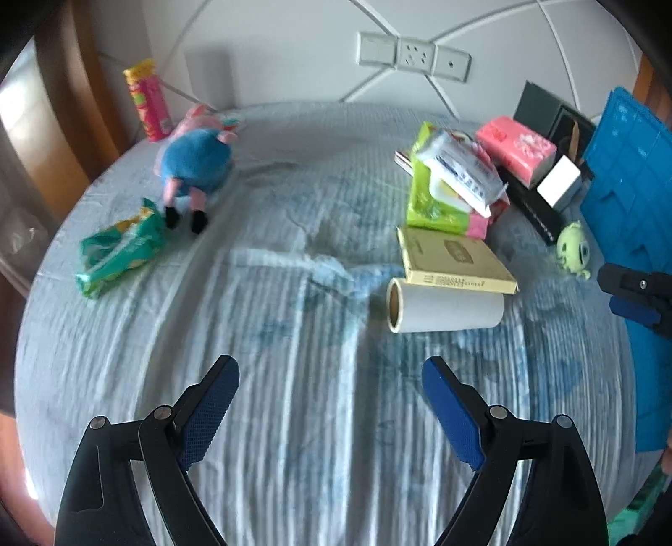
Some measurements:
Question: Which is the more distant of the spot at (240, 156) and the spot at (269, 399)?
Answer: The spot at (240, 156)

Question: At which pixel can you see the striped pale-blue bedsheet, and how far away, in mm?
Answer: (294, 420), 186mm

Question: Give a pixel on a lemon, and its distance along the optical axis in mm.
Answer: I can't tell, because I don't see any lemon.

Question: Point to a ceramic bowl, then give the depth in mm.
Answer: I don't see the ceramic bowl anywhere in the frame.

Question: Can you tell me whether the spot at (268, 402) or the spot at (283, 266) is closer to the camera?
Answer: The spot at (268, 402)

